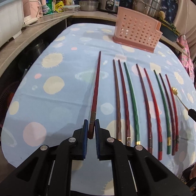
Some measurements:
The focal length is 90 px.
Input: Distance of the spot at (65, 89) relative to the pink perforated plastic utensil basket @ (136, 36)? Give it in cm.
Output: about 31.2 cm
Input: Given 40 cm, is the pink perforated plastic utensil basket @ (136, 36) nearer the camera than that?
Output: yes
Input: Find the depth of the desk @ (67, 96). Give it in cm.
Output: about 17.1 cm
Input: How far apart are the dark red chopstick @ (96, 87) and the desk @ (67, 96) in real space, point to point? Give it in cm.
Output: about 6.0 cm
Input: distance camera the spot at (124, 36)
Give it in cm.
Output: about 27.4 cm
Input: What is the true 3D distance from the spot at (94, 56) to the spot at (114, 99)? Give it in cm.
Output: about 13.8 cm
